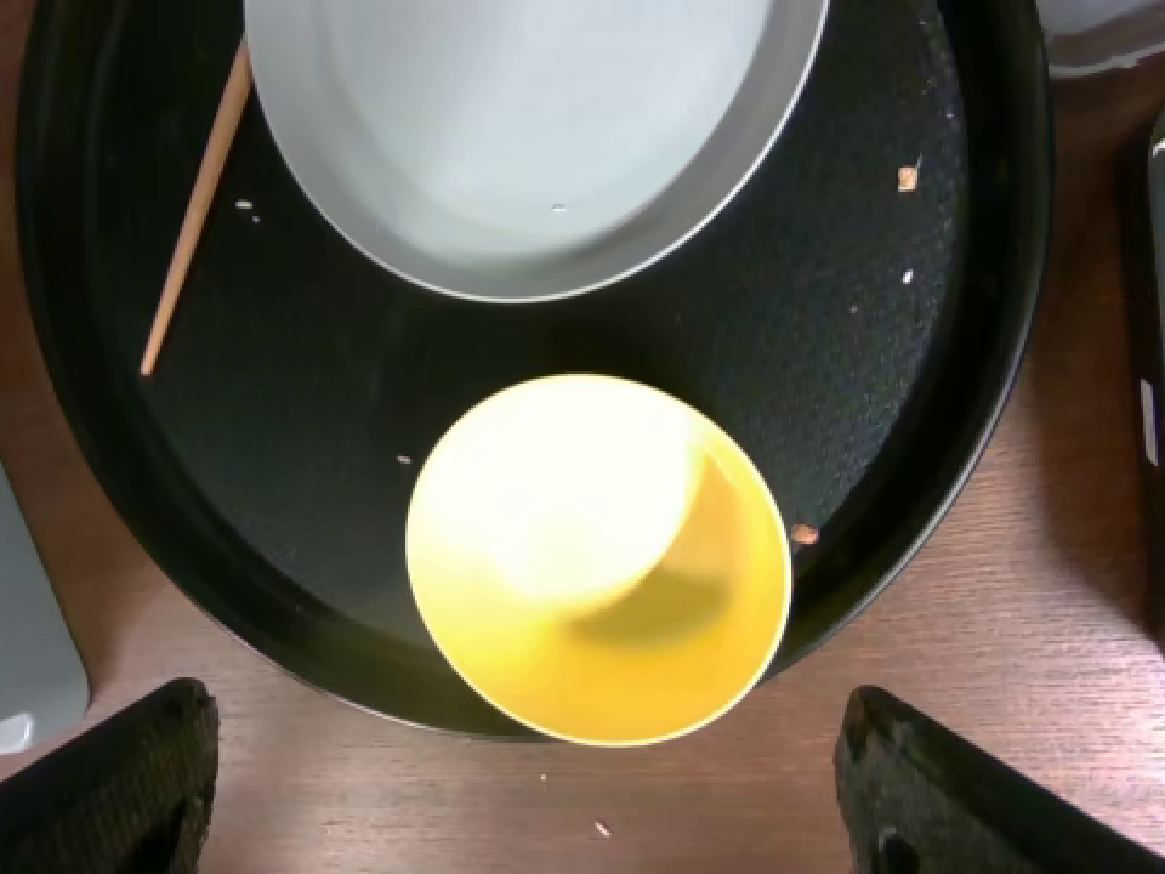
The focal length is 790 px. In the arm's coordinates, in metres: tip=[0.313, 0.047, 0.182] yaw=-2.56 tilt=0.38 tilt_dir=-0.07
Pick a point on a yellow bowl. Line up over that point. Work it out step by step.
Yellow bowl: pixel (595, 542)
Going straight down, the gripper lands at: (687, 441)
Error right in the image ~ -0.032 m
Error up in the image ~ -0.042 m
Image right, in the arm's axes = (cos(yaw), sin(yaw)) = (cos(-2.56), sin(-2.56)) = (-0.836, -0.549)
Image up, in the arm's axes = (-sin(yaw), cos(yaw)) = (0.549, -0.836)
Move = error right * image right + error up * image up = -0.032 * (-0.836, -0.549) + (-0.042) * (0.549, -0.836) = (0.004, 0.053) m
New position = tip + move = (0.313, 0.047) + (0.004, 0.053) = (0.317, 0.100) m
Length of the move = sqrt(0.004**2 + 0.053**2) = 0.053 m
Lined up already (within 0.02 m)? 0.053 >= 0.02, so no
